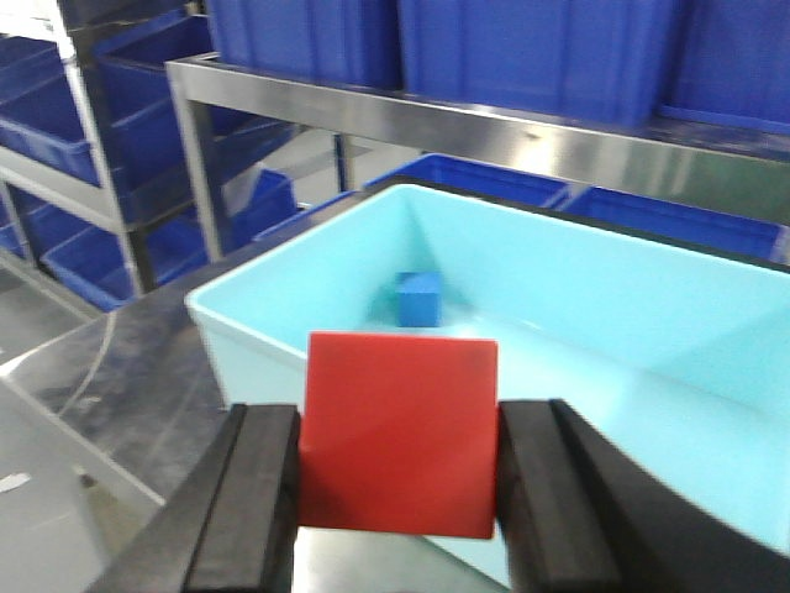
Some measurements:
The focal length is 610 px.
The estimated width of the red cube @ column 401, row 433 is 3.5 centimetres.
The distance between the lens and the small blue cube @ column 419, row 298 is 48.8 centimetres.
